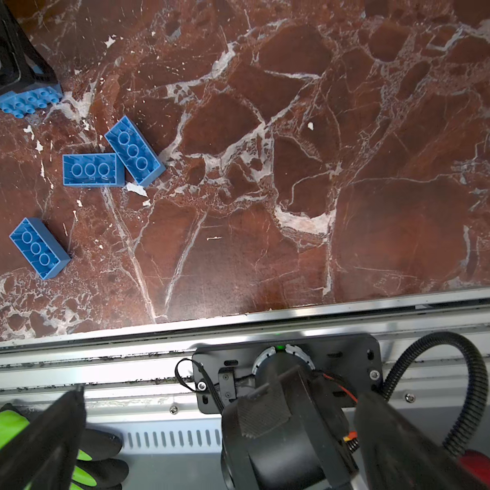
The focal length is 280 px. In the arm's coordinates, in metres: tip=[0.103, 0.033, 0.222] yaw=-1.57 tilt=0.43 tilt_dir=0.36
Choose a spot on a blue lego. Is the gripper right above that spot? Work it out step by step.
Blue lego: pixel (31, 237)
Spot straight below the gripper: (244, 281)
Offset right in the image ≈ -0.245 m
Offset up in the image ≈ 0.046 m
Image right, in the arm's axes = (cos(yaw), sin(yaw)) = (cos(-1.57), sin(-1.57)) = (0.001, -1.000)
Image up, in the arm's axes = (-sin(yaw), cos(yaw)) = (1.000, 0.001)
Move = offset right × image right + offset up × image up = -0.245 × (0.001, -1.000) + 0.046 × (1.000, 0.001) = (0.046, 0.245) m
Target = tip + move = (0.103, 0.033) + (0.046, 0.245) = (0.149, 0.278) m
Distance to move = √(0.046² + 0.245²) = 0.249 m
Lined up (within 0.02 m)? 0.249 ≥ 0.02, so no
